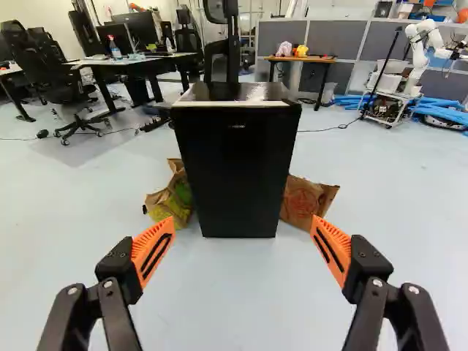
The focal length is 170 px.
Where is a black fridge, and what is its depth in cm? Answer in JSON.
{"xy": [234, 164], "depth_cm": 73.5}
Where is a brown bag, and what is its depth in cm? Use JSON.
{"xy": [301, 204], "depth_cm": 108.9}
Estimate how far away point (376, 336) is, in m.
0.078
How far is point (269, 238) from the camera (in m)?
1.090
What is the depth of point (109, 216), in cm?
123.7
